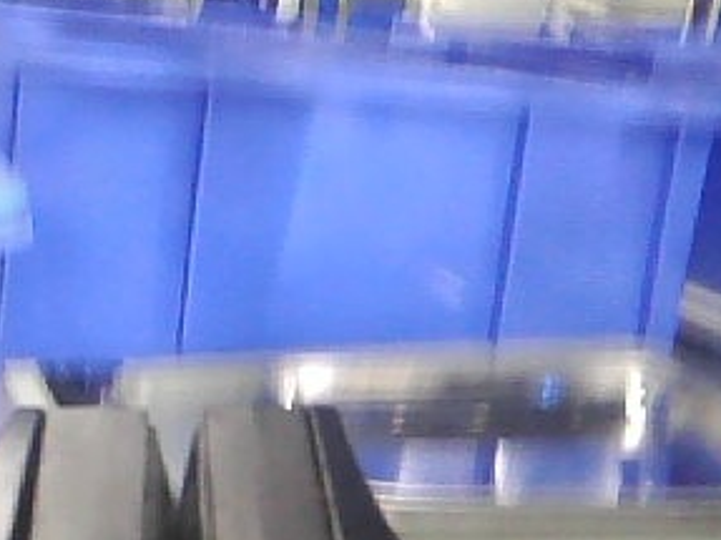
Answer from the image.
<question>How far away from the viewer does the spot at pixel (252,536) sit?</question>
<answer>9.6 cm</answer>
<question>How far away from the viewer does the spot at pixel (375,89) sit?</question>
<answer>69.6 cm</answer>
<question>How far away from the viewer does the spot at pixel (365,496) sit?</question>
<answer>10.4 cm</answer>
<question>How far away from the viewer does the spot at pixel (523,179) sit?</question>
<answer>75.4 cm</answer>
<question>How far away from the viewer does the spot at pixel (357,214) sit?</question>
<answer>71.8 cm</answer>
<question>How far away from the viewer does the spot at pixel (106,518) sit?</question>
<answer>9.7 cm</answer>
